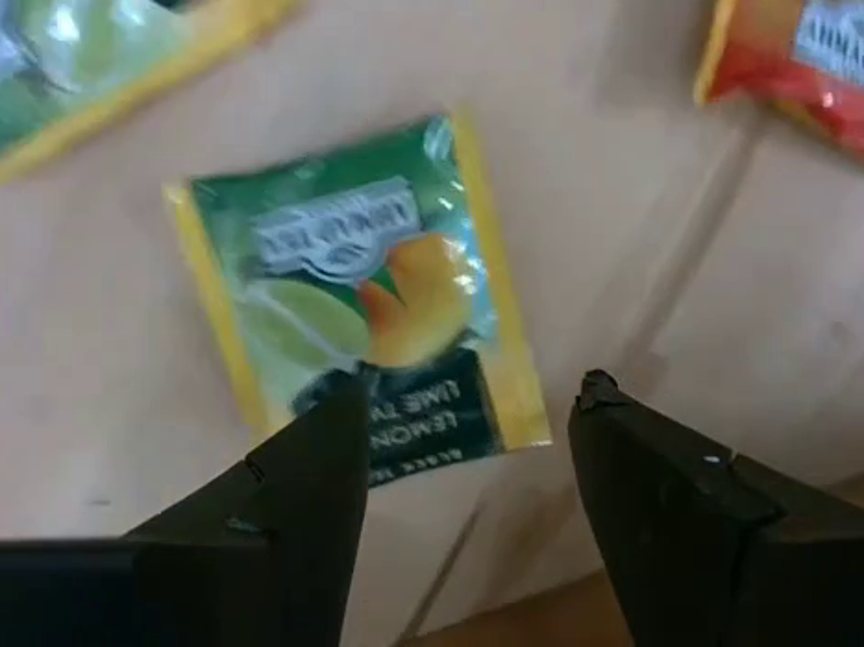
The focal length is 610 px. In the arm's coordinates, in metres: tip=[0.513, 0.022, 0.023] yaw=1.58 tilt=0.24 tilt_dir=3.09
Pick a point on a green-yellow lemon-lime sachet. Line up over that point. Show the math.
Green-yellow lemon-lime sachet: at (357, 296)
Where the gripper would land: (469, 382)
Offset right in the image ≈ -0.024 m
Offset up in the image ≈ 0.019 m
Image right, in the arm's axes = (cos(yaw), sin(yaw)) = (cos(1.58), sin(1.58)) = (-0.009, 1.000)
Image up, in the arm's axes = (-sin(yaw), cos(yaw)) = (-1.000, -0.009)
Move = offset right · image right + offset up · image up = -0.024 · (-0.009, 1.000) + 0.019 · (-1.000, -0.009) = (-0.019, -0.024) m
Target = tip + move = (0.513, 0.022) + (-0.019, -0.024) = (0.494, -0.002) m
Distance to move = √((-0.019)² + (-0.024)²) = 0.031 m
Lined up before the move (within 0.02 m)? 0.031 ≥ 0.02, so no
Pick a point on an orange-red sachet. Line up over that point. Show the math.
Orange-red sachet: at (844, 58)
Where the gripper would land: (469, 382)
Offset right in the image ≈ 0.074 m
Offset up in the image ≈ 0.067 m
Image right, in the arm's axes = (cos(yaw), sin(yaw)) = (cos(1.58), sin(1.58)) = (-0.009, 1.000)
Image up, in the arm's axes = (-sin(yaw), cos(yaw)) = (-1.000, -0.009)
Move = offset right · image right + offset up · image up = 0.074 · (-0.009, 1.000) + 0.067 · (-1.000, -0.009) = (-0.068, 0.073) m
Target = tip + move = (0.513, 0.022) + (-0.068, 0.073) = (0.445, 0.095) m
Distance to move = √((-0.068)² + 0.073²) = 0.100 m
Lined up before the move (within 0.02 m)? 0.100 ≥ 0.02, so no
